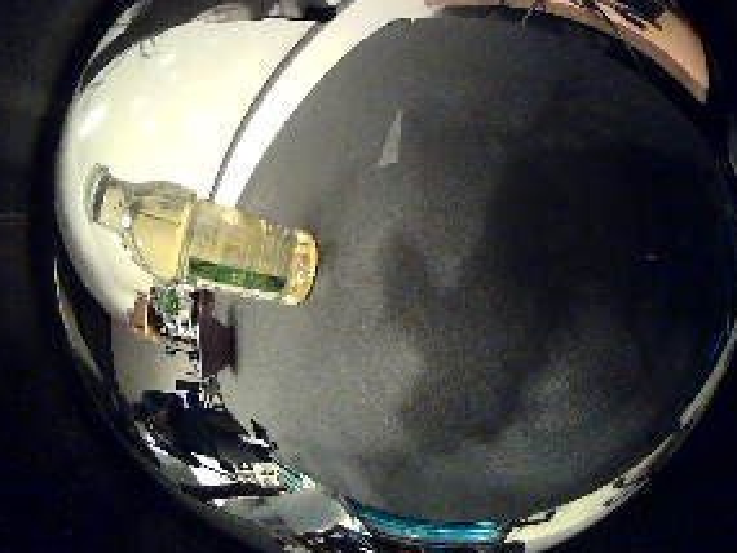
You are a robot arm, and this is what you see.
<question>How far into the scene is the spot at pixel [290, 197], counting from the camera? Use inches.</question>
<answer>10.7 inches</answer>
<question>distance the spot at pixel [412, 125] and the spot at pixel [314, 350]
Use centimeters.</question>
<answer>20.0 centimeters</answer>
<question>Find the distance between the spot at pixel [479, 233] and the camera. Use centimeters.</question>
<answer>8.4 centimeters</answer>
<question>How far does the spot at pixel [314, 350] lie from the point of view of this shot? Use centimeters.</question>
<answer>16.6 centimeters</answer>
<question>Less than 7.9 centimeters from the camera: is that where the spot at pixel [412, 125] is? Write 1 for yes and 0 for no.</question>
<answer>0</answer>
